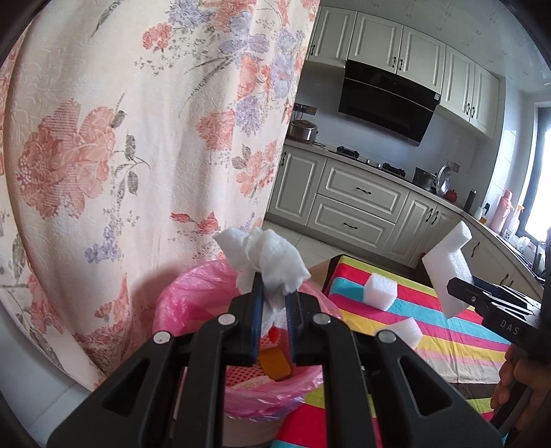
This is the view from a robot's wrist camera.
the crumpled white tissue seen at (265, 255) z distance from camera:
116 millimeters
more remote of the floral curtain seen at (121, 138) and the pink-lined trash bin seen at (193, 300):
the pink-lined trash bin
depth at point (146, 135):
202 millimeters
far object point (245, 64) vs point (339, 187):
point (339, 187)
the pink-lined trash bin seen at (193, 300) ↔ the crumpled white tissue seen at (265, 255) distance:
269 millimeters
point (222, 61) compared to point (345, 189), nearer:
point (222, 61)
